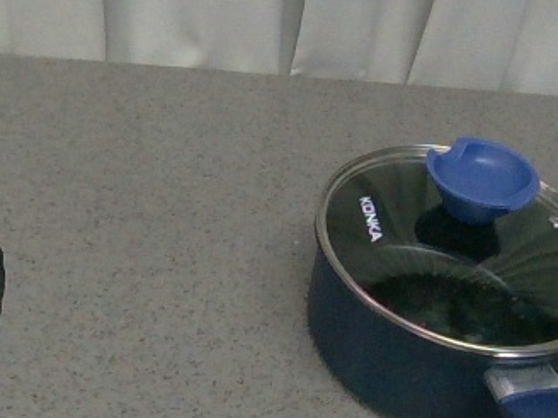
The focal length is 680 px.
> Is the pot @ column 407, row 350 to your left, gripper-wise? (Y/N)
N
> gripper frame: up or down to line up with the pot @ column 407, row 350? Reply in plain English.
In the tool frame, the vertical direction toward the pot @ column 407, row 350 is down.
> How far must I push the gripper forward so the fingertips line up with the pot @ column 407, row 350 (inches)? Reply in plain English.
Moving straight along its axis, the tool tip reaches the level of the pot @ column 407, row 350 after 6.6 in.
